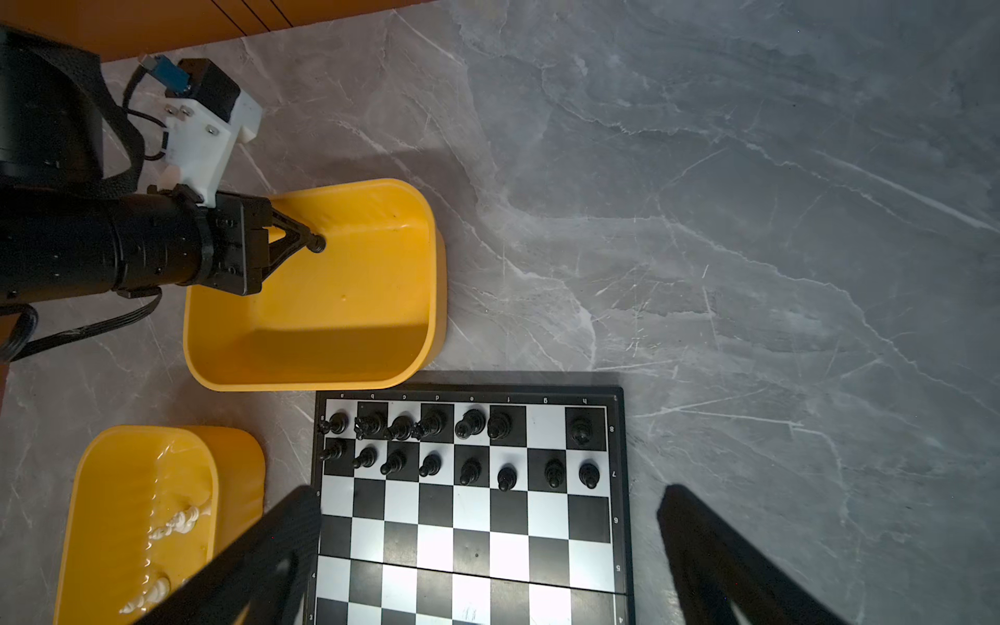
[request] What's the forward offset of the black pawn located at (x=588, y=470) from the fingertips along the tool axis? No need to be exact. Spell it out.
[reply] Five inches
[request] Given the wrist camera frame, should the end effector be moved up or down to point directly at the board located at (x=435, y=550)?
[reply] Down
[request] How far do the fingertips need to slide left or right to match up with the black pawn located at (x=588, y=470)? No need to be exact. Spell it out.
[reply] Right three inches
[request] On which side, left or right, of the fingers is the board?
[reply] Left
